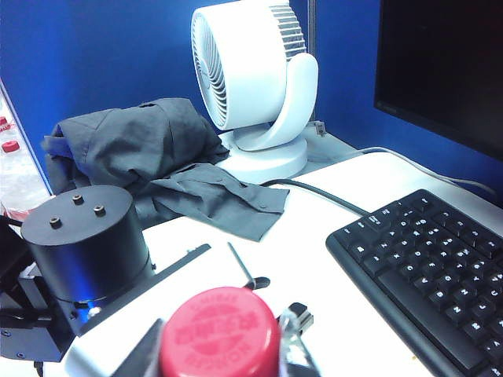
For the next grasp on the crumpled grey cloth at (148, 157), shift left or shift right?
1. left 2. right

1

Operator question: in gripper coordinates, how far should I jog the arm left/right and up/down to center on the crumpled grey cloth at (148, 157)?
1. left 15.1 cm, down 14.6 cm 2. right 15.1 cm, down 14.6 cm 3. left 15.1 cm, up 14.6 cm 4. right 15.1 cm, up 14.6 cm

1

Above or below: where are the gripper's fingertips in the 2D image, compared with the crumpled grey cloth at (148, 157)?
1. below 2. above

1

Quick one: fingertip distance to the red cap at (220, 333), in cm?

1.1 cm

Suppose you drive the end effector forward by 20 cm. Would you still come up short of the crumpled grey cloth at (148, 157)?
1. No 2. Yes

2

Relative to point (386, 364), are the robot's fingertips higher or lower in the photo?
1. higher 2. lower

1

